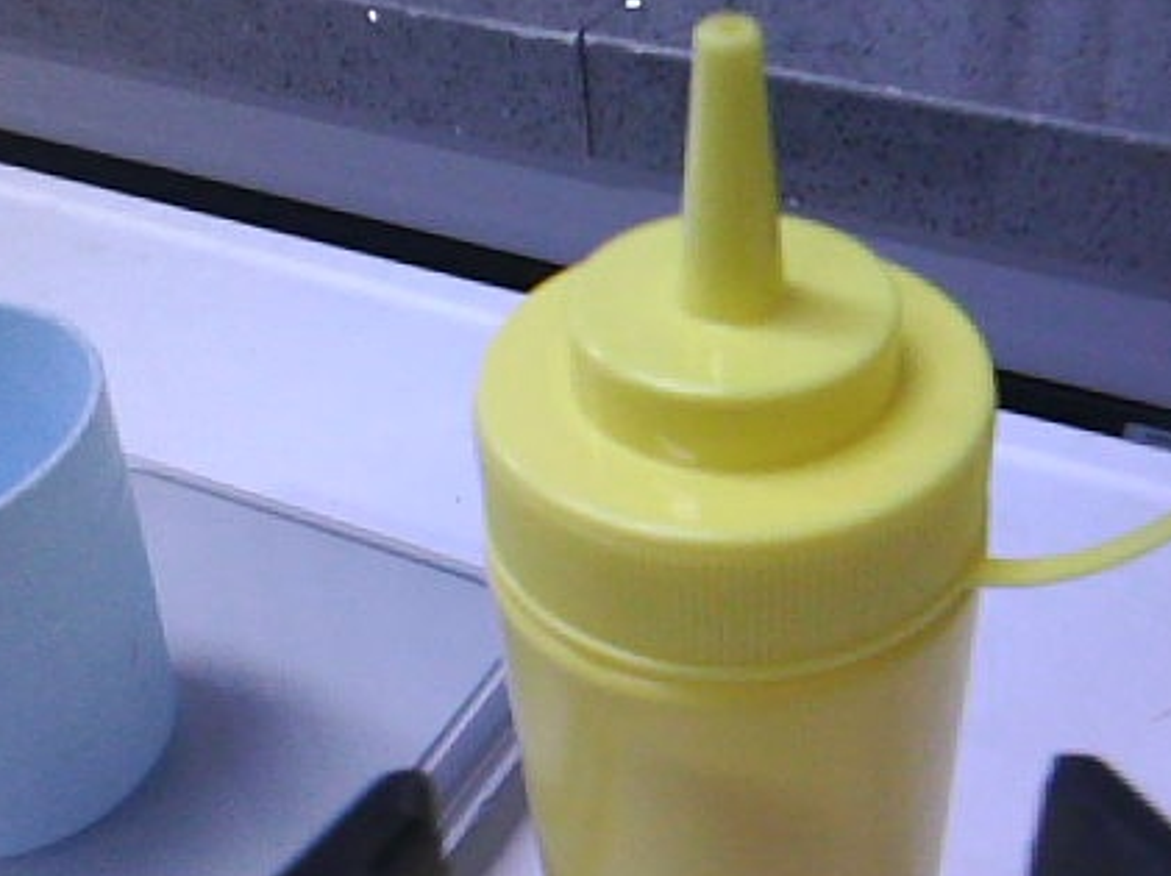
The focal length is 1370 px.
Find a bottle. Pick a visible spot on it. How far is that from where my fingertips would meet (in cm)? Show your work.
Where the fingertips would meet: at (770, 869), depth ≈ 11.7 cm
Bottle: at (732, 696), depth ≈ 15.7 cm
Ahead = object depth − fingertip depth = 15.7 − 11.7 = 4.0 cm
Right of the fingertips ≈ -0.3 cm
Down from the fingertips ≈ -0.9 cm
Total distance = √(ahead² + right² + down²) = √(4.0² + (-0.3)² + (-0.9)²) = 4.1 cm
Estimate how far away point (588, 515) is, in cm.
14.6
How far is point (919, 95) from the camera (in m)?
0.374
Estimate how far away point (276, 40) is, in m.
0.453
